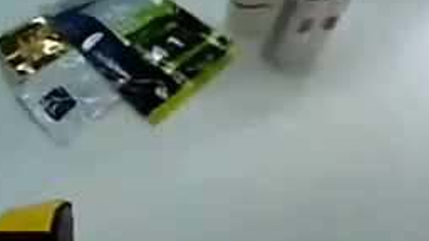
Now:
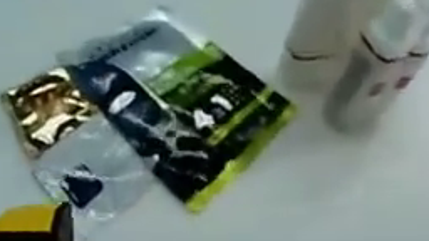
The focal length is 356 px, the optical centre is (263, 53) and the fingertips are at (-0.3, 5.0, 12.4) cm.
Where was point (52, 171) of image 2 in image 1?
[34, 93]
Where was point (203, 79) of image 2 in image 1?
[160, 25]
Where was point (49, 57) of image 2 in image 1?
[31, 9]
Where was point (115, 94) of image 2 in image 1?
[87, 35]
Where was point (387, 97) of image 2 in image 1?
[318, 37]
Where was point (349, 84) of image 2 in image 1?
[281, 23]
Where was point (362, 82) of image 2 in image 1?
[291, 19]
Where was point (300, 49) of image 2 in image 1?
out of view
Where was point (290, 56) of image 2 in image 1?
[234, 6]
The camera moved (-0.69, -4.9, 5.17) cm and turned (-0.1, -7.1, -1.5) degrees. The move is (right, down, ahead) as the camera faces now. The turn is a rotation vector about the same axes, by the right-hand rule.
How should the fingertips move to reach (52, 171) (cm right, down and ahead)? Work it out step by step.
In image 1: (34, 93)
Lens distortion: too large to triangulate
Depth ≈ 18.6 cm
Right of the camera ≈ -13.3 cm
Down from the camera ≈ 7.4 cm
Offset = (right, down, depth) - fingertips = (-13.3, 7.4, 18.6) - (-0.3, 5.0, 12.4) = (-13.0, 2.4, 6.2) cm
Is that point where the fingertips would close? no
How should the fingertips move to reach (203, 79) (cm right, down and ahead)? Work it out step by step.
In image 1: (160, 25)
Lens distortion: small
Without the rotation = (160, 25) rotated by (0.1, 7.1, 1.5) degrees = (207, 23)
Shift in y = 23 - 79 = -56 px
Pixels from centre = 23 - 53 = -30 px
Depth = (focal length × move down - pixels from centre × move ahead) / shift = (356 × (-4.9) - (-30) × 5.17) / (-56) = (-1744.4 - (-155.1)) / (-56) = -1589.3 / (-56) = 28.4 cm
Right of the camera = (x - centre x) × depth / focal length = (203 - 263) × 28.4 / 356 = -4.8 cm
Down from the camera = (y - centre y) × depth / focal length = (79 - 53) × 28.4 / 356 = 2.1 cm
Offset = (right, down, depth) - fingertips = (-4.8, 2.1, 28.4) - (-0.3, 5.0, 12.4) = (-4.5, -2.9, 16.0) cm
Is that point where the fingertips would close? no
